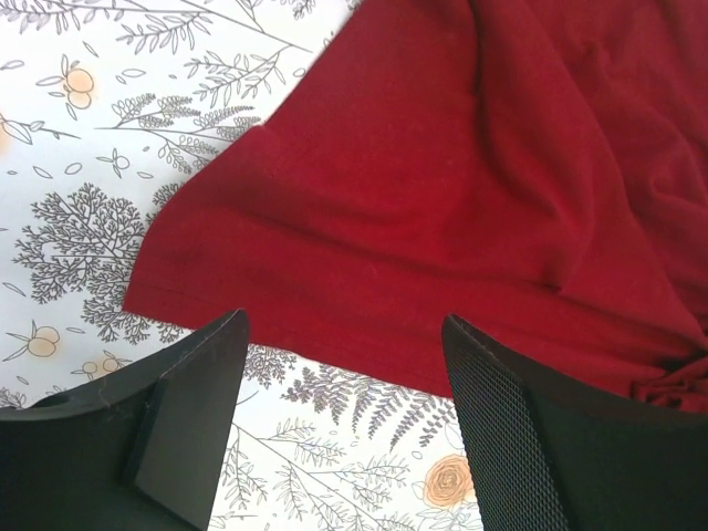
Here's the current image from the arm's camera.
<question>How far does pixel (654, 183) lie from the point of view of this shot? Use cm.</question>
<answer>It's 26.1 centimetres away.</answer>
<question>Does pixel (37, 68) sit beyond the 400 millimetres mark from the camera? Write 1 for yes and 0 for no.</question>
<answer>0</answer>
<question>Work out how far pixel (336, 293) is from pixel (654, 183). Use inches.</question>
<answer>I get 8.1 inches.</answer>
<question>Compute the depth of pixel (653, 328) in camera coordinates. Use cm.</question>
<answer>Its depth is about 30.3 centimetres.</answer>
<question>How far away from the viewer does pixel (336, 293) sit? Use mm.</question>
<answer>It's about 236 millimetres away.</answer>
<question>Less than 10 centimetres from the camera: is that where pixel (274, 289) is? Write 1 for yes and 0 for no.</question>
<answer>0</answer>
